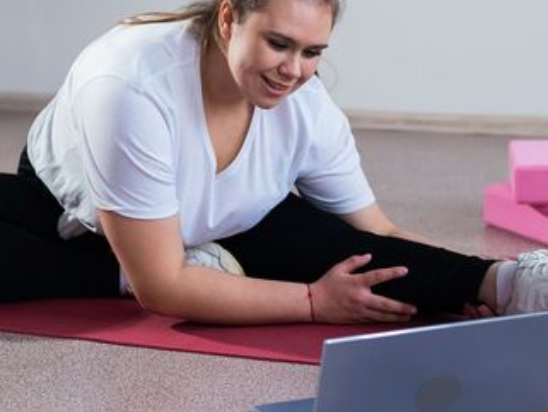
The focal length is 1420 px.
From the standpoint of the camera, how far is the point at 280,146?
7.20 feet

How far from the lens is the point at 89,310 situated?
229 cm

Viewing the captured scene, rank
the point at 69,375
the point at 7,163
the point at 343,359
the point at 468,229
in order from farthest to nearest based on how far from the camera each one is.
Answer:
the point at 7,163
the point at 468,229
the point at 69,375
the point at 343,359

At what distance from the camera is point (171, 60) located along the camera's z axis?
2.06 meters

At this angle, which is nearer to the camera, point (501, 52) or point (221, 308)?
point (221, 308)

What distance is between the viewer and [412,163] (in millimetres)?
3452

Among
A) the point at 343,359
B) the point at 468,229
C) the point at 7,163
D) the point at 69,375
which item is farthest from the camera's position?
the point at 7,163

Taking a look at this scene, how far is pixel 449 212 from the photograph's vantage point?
9.78ft

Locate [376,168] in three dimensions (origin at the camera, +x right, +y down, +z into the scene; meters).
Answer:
(0.25, -0.09, 3.41)

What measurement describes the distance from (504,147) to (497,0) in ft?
1.27

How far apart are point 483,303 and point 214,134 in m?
0.48

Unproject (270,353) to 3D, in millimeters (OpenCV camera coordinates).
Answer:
(-5, 214, 2068)

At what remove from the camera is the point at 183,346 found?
2.11 meters

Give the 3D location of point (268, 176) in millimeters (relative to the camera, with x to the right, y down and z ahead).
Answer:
(-8, -45, 2197)

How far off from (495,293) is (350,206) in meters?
0.34

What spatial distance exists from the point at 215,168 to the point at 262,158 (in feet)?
0.27

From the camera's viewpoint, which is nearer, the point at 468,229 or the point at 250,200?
the point at 250,200

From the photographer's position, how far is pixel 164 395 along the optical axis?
1947 millimetres

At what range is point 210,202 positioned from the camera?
84.7 inches

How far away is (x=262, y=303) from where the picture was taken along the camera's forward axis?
2.14 meters

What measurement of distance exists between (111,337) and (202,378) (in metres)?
0.22

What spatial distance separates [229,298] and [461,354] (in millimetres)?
538
